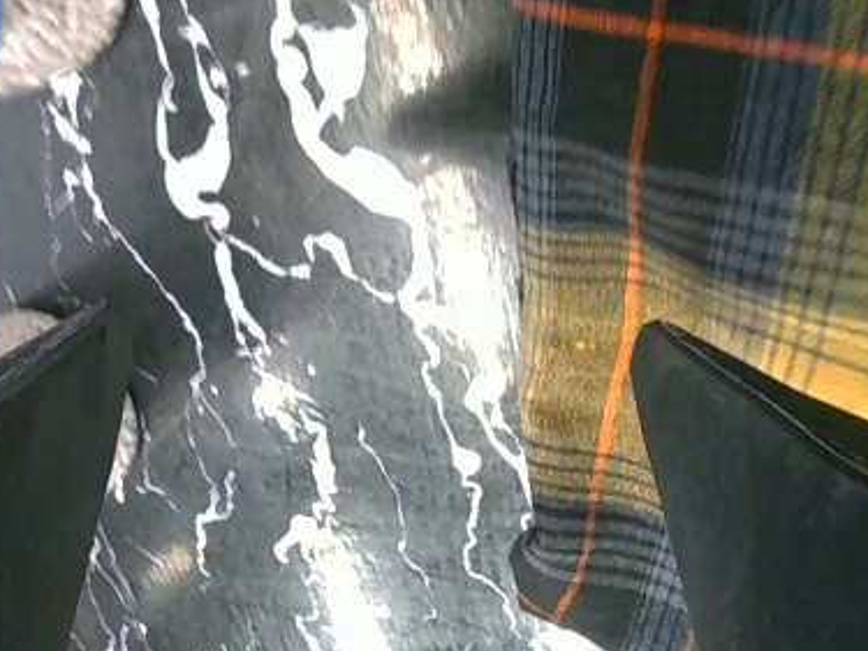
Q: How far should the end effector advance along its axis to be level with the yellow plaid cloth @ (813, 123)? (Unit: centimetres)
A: 1.6 cm.
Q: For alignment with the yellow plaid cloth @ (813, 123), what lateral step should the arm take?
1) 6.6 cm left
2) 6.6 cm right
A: 2) 6.6 cm right
